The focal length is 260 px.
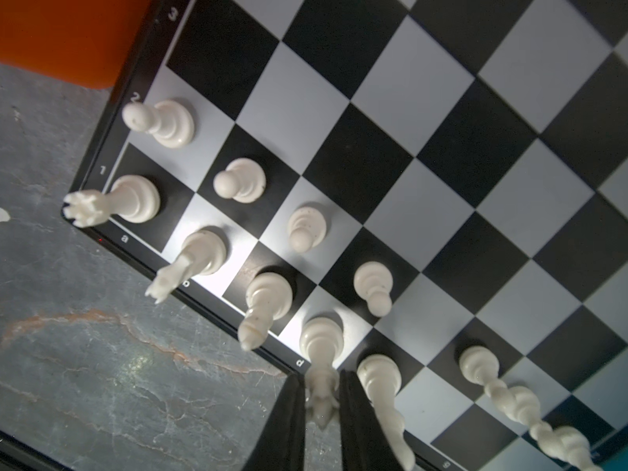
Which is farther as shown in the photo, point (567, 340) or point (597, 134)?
point (567, 340)

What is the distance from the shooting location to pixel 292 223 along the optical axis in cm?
10.5

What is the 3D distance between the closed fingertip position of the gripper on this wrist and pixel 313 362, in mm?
10

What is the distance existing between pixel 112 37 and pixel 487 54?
5.32 inches

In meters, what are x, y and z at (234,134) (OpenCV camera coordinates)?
(-0.031, -0.037, 0.104)

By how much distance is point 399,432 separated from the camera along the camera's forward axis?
0.097 meters

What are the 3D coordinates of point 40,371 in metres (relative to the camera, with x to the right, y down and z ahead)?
(-0.164, 0.077, 0.163)

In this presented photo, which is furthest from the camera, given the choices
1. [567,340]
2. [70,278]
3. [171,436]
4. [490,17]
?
[171,436]

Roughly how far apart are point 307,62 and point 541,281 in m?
0.125

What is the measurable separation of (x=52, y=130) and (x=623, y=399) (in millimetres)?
293

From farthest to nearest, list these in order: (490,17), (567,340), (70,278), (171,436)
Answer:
(171,436)
(70,278)
(567,340)
(490,17)

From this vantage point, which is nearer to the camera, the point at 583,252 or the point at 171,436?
the point at 583,252

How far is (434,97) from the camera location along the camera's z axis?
0.095m

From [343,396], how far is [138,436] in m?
0.168

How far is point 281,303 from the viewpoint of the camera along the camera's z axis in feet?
0.361

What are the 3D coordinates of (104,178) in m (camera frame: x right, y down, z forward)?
(-0.088, -0.022, 0.113)

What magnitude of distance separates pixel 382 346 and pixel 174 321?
111 mm

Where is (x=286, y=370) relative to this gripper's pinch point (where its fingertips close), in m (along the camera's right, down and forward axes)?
(-0.015, 0.011, 0.035)

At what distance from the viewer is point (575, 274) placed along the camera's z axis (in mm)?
107

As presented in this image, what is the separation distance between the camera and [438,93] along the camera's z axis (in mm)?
95

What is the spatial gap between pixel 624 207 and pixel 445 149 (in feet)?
0.241

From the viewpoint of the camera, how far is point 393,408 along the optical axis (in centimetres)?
10.5

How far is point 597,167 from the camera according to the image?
0.316 feet

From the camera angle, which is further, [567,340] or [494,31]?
[567,340]

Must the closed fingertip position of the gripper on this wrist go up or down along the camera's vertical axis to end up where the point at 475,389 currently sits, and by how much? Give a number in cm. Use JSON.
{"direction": "down", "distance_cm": 1.8}

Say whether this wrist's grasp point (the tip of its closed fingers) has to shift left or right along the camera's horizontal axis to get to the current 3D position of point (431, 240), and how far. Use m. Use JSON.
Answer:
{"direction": "right", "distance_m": 0.047}

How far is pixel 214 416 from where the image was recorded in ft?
0.531
